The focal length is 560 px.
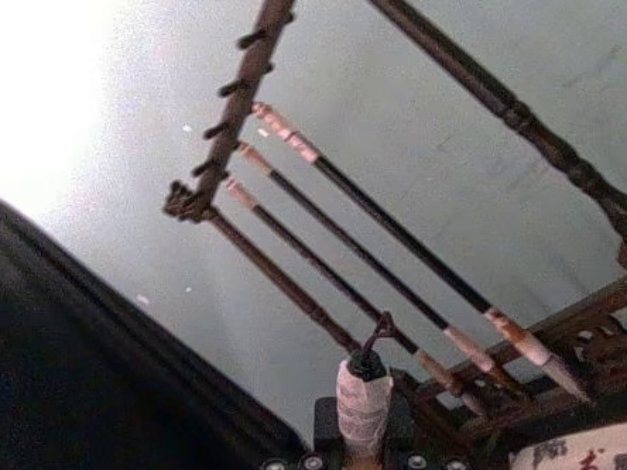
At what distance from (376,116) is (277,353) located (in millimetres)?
508

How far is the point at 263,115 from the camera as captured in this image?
337 mm

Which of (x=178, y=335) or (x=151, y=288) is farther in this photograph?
(x=178, y=335)

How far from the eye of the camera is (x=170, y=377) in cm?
103.8

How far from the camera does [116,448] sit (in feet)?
3.171

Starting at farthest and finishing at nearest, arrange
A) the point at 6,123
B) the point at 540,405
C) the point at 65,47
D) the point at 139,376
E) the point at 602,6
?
the point at 139,376
the point at 6,123
the point at 65,47
the point at 540,405
the point at 602,6

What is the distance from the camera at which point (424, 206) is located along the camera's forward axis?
483 millimetres

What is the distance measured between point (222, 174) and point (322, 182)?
5.53 inches

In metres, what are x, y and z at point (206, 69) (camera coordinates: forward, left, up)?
(0.543, 0.103, 0.160)

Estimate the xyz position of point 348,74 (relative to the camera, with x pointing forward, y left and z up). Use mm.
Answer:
(442, -28, 128)

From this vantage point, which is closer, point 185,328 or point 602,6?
point 602,6

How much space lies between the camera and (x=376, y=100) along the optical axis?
44.3 cm

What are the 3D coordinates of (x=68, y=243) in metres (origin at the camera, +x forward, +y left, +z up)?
(1.083, 0.469, -0.016)

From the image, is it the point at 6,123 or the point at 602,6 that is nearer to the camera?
the point at 602,6

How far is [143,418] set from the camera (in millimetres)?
1003

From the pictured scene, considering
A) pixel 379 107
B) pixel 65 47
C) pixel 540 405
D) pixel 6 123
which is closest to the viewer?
pixel 540 405

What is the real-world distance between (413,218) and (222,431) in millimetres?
690

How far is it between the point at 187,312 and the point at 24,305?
32.2cm

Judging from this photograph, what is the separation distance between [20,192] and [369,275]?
77.7 centimetres

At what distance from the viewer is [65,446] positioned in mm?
945

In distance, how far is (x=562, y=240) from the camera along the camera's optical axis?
420mm

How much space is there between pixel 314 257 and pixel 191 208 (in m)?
0.132

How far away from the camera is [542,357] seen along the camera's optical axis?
31.6 cm
